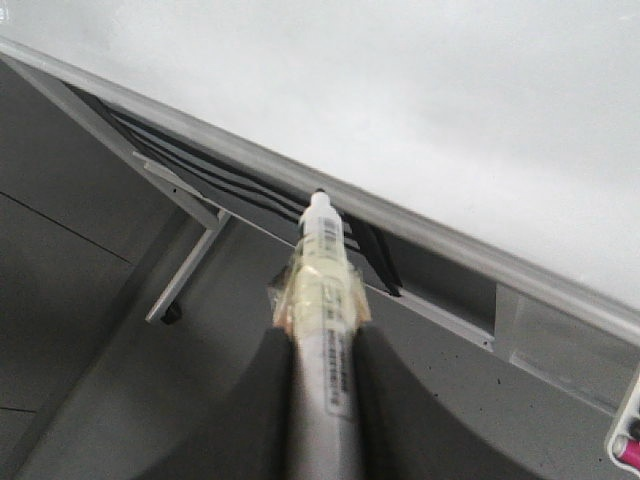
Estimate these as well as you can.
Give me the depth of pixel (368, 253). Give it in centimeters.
That's 53.4 centimeters.
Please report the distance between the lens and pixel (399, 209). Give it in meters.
Roughly 0.297 meters.
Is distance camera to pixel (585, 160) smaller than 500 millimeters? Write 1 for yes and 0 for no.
1
